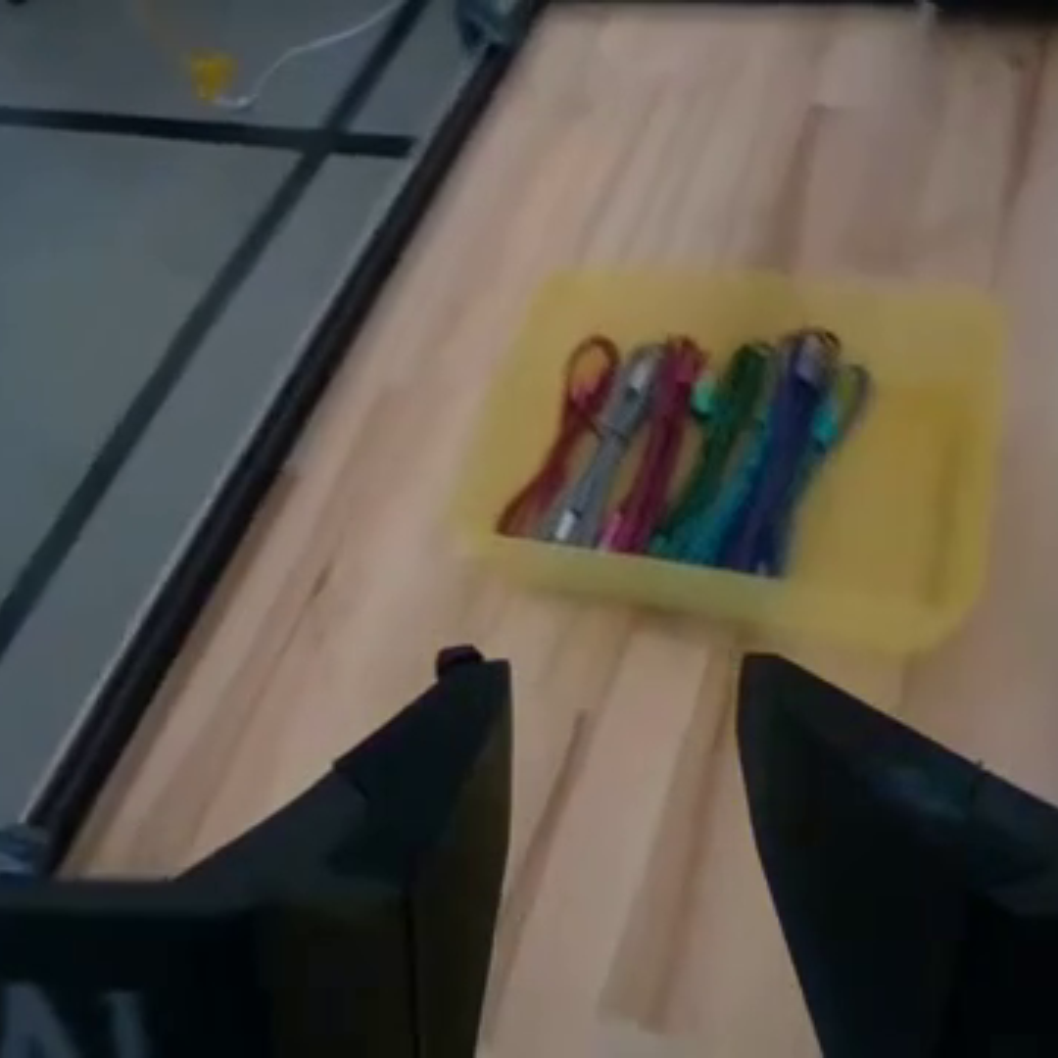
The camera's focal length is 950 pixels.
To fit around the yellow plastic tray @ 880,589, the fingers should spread 269 mm.
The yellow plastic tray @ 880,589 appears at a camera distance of 489 mm.
